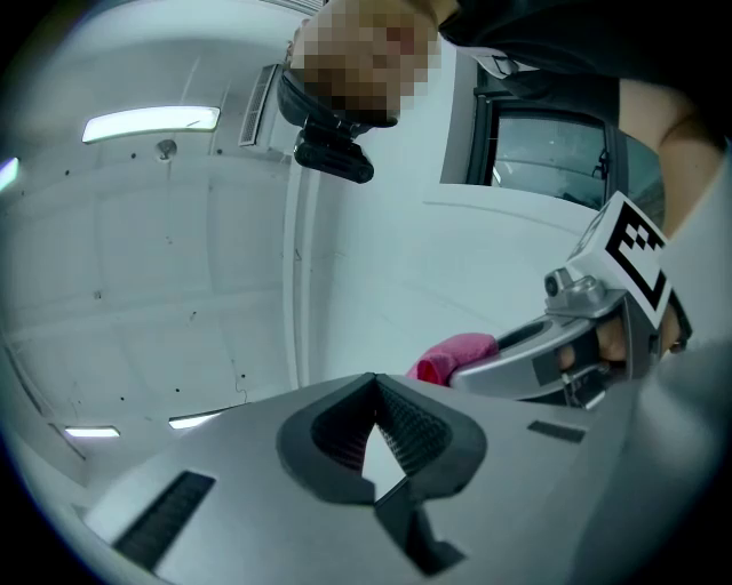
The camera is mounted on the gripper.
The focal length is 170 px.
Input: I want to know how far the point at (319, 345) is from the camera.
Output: 2.304 meters.
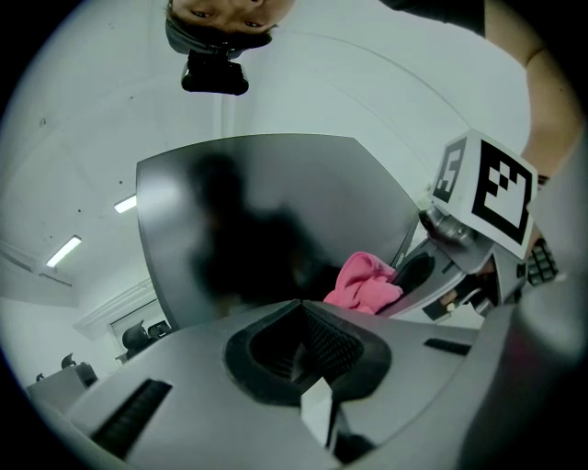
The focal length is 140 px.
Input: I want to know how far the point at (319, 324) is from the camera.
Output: 0.082 meters.
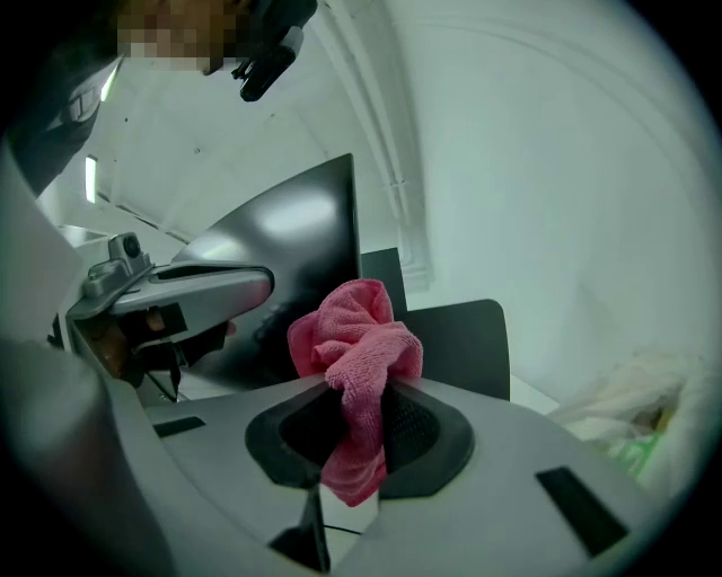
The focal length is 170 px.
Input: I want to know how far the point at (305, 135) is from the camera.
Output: 1.702 meters.
